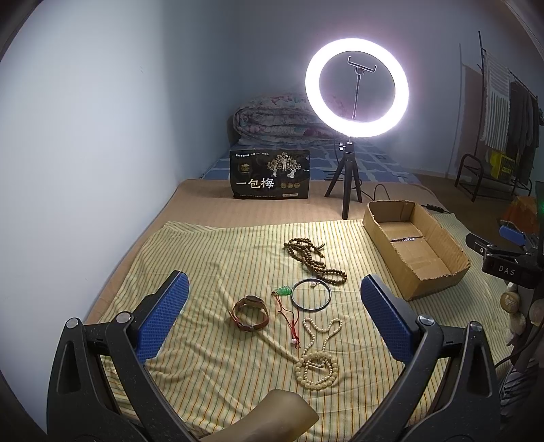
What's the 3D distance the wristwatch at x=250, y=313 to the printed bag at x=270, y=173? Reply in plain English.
They're about 16.1 in apart.
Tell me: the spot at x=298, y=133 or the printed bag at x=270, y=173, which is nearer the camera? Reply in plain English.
The nearer one is the printed bag at x=270, y=173.
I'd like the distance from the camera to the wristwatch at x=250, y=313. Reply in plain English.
Its depth is about 12.5 in.
